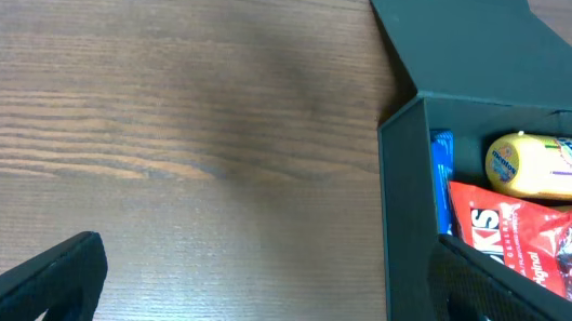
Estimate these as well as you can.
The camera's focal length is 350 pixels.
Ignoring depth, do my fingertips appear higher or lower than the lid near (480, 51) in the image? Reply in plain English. The fingertips are lower in the image.
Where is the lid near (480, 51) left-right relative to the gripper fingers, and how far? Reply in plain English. 21 cm right, roughly.
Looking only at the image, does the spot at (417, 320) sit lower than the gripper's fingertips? Yes.
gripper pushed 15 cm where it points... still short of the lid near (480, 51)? yes
